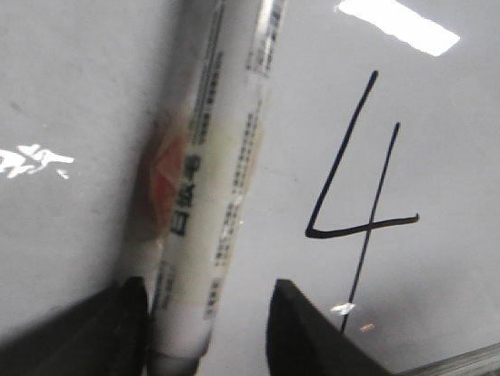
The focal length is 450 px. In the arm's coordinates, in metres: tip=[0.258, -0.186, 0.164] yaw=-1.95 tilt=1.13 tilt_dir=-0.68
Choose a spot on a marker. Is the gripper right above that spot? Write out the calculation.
Marker: at (224, 127)
Where the gripper would land: (207, 310)
Offset right in the picture ≈ -0.021 m, ignoring height (the point only appears right of the landing spot because of the viewpoint)
Offset up in the picture ≈ 0.024 m
Picture right, in the arm's axes = (cos(yaw), sin(yaw)) = (cos(-1.95), sin(-1.95)) = (-0.370, -0.929)
Picture up, in the arm's axes = (-sin(yaw), cos(yaw)) = (0.929, -0.370)
Move = offset right × picture right + offset up × picture up = -0.021 × (-0.370, -0.929) + 0.024 × (0.929, -0.370) = (0.030, 0.011) m
New position = tip + move = (0.258, -0.186) + (0.030, 0.011) = (0.288, -0.175) m
Length of the move = √(0.030² + 0.011²) = 0.032 m
Lined up (within 0.02 m)? 0.032 ≥ 0.02, so no
